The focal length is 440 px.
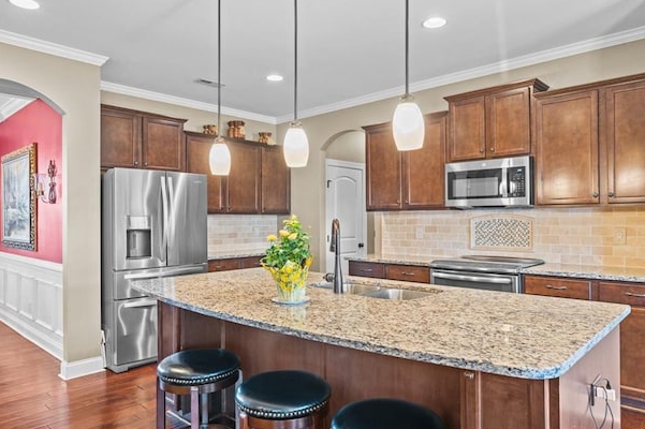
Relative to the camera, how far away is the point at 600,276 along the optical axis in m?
3.02

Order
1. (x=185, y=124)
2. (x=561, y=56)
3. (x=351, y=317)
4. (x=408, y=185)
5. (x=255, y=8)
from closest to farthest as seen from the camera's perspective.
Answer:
1. (x=351, y=317)
2. (x=255, y=8)
3. (x=561, y=56)
4. (x=408, y=185)
5. (x=185, y=124)

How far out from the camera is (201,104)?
5376mm

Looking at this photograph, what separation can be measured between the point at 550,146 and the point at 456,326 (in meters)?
2.50

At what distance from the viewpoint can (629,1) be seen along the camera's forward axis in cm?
282

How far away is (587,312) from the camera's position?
6.11 feet

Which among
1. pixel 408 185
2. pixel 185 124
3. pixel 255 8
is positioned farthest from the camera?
pixel 185 124

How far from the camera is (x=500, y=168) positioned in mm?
3723

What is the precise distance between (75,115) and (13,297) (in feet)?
9.95

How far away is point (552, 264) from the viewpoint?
365 centimetres

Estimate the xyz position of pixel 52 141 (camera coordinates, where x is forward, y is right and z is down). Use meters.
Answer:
(4.26, -2.62, -0.71)

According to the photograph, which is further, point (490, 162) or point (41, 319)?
point (41, 319)

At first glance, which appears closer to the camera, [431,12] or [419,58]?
[431,12]

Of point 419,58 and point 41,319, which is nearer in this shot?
point 419,58

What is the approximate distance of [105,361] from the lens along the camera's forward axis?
155 inches

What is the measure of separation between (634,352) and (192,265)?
3.75 m

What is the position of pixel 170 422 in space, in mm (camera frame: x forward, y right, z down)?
(2908, -1001, 1365)

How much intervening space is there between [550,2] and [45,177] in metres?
4.63

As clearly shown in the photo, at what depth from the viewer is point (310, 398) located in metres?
1.74

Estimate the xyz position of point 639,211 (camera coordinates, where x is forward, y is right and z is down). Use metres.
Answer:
(3.32, 2.43, -0.02)

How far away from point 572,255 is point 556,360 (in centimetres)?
282

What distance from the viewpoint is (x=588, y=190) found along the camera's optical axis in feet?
10.9

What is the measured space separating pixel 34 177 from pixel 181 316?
305 centimetres
